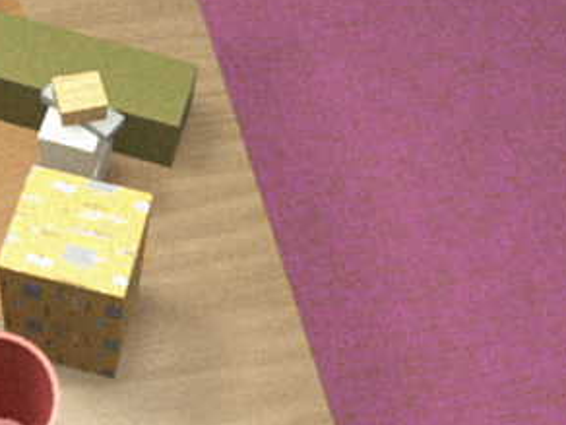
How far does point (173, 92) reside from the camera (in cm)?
69.0

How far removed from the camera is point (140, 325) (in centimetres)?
65.5

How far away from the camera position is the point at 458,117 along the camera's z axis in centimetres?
177.8

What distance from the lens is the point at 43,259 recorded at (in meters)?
0.52

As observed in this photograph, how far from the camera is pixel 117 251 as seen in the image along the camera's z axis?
53.4 centimetres

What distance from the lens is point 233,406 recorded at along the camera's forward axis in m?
0.64

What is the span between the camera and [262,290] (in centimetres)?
68.7

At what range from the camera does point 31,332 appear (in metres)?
0.59
